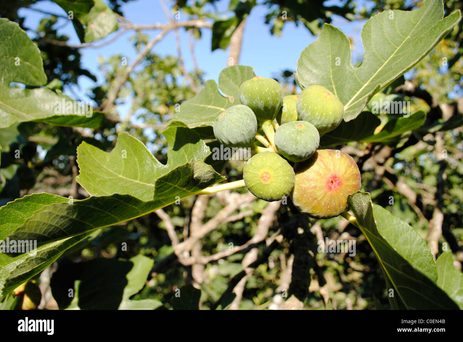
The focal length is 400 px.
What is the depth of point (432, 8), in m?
0.286
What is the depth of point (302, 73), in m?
0.344
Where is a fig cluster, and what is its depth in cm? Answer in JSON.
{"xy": [290, 147], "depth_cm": 26.3}
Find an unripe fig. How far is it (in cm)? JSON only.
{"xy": [325, 184], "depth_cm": 27.4}
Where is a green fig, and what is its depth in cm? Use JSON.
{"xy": [268, 176], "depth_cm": 26.5}
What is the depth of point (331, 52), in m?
0.341
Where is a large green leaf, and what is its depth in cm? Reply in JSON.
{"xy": [115, 206], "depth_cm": 26.8}
